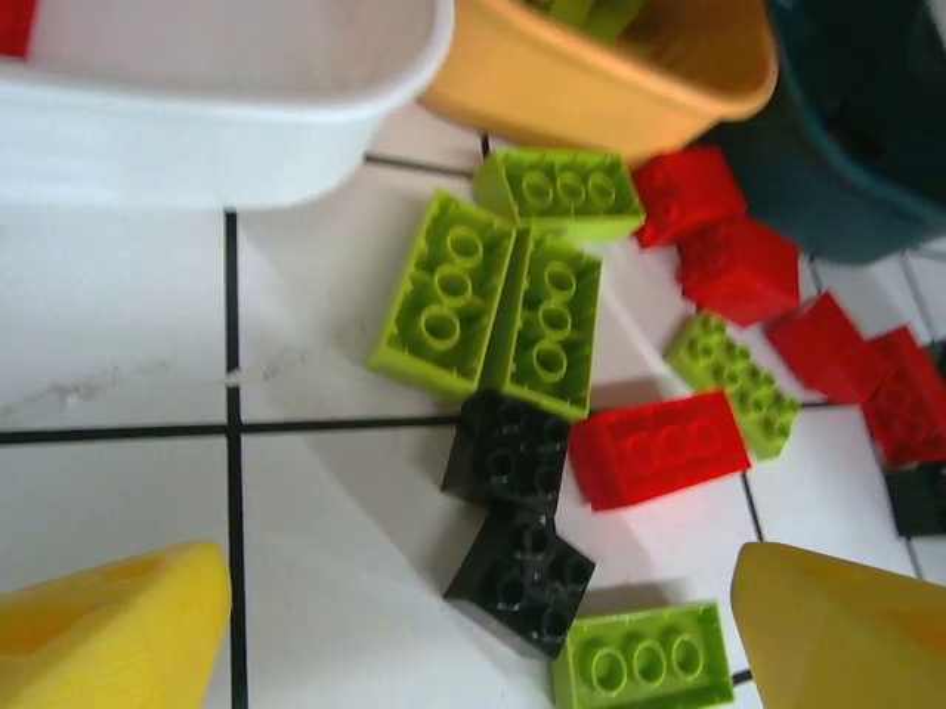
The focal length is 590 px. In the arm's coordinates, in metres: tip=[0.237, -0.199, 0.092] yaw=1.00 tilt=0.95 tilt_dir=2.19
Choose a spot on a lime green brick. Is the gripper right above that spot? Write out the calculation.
Lime green brick: pixel (645, 658)
Where the gripper would land: (339, 582)
Error right in the picture ≈ 0.099 m
Error up in the picture ≈ -0.022 m
Picture right, in the arm's axes = (cos(yaw), sin(yaw)) = (cos(1.00), sin(1.00)) = (0.540, 0.841)
Picture up, in the arm's axes = (-sin(yaw), cos(yaw)) = (-0.841, 0.540)
Move = error right × picture right + error up × picture up = 0.099 × (0.540, 0.841) + (-0.022) × (-0.841, 0.540) = (0.072, 0.071) m
Target = tip + move = (0.237, -0.199) + (0.072, 0.071) = (0.309, -0.128) m
Distance to move = √(0.072² + 0.071²) = 0.101 m
Lined up (within 0.02 m)? 0.101 ≥ 0.02, so no
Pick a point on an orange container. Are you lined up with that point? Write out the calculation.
Orange container: pixel (695, 65)
Where the gripper would land: (339, 582)
Error right in the picture ≈ 0.139 m
Error up in the picture ≈ 0.227 m
Picture right, in the arm's axes = (cos(yaw), sin(yaw)) = (cos(1.00), sin(1.00)) = (0.540, 0.841)
Picture up, in the arm's axes = (-sin(yaw), cos(yaw)) = (-0.841, 0.540)
Move = error right × picture right + error up × picture up = 0.139 × (0.540, 0.841) + 0.227 × (-0.841, 0.540) = (-0.116, 0.239) m
Target = tip + move = (0.237, -0.199) + (-0.116, 0.239) = (0.121, 0.040) m
Distance to move = √((-0.116)² + 0.239²) = 0.266 m
Lined up (within 0.02 m)? 0.266 ≥ 0.02, so no
